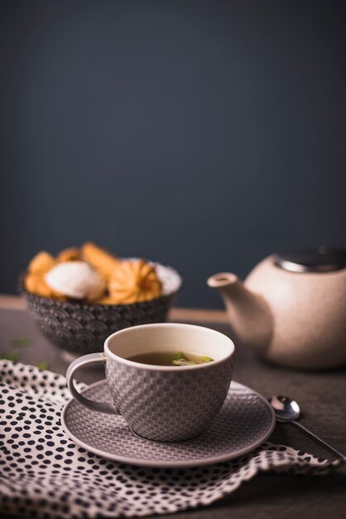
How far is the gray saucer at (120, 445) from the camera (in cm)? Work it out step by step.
Edge pixels: (62, 423), (275, 425)
Real span: about 22.2 cm
Span in the image = sqrt((275 - 62)^2 + (425 - 423)^2) = 213 px
Focal length: about 570 px
Distance = focal length * real span / span in the image = 570 * 22.2 / 213 = 59.4 cm
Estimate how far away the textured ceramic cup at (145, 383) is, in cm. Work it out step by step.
Edge pixels: (65, 378), (231, 378)
Real span: about 16.4 cm
Span in the image = 231 - 65 = 166 px
Distance = focal length * real span / span in the image = 570 * 16.4 / 166 = 56.3 cm
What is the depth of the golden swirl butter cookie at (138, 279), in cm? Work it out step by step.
Edge pixels: (108, 284), (161, 284)
Real span: about 8.4 cm
Span in the image = 161 - 108 = 53 px
Distance = focal length * real span / span in the image = 570 * 8.4 / 53 = 90.3 cm
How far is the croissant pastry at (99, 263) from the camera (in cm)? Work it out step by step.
Edge pixels: (81, 248), (114, 270)
Real span: about 7.2 cm
Span in the image = sqrt((114 - 81)^2 + (270 - 248)^2) = 40 px
Distance = focal length * real span / span in the image = 570 * 7.2 / 40 = 102.6 cm
